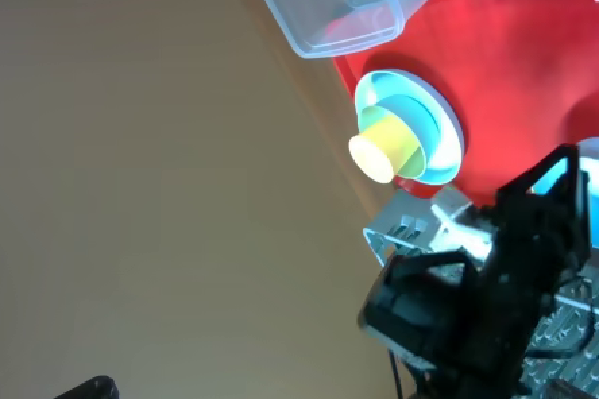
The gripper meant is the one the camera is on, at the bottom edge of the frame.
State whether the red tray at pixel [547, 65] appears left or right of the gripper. right
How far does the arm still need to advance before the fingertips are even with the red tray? ~361 millimetres
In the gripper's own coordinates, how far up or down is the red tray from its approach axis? up: 49 millimetres
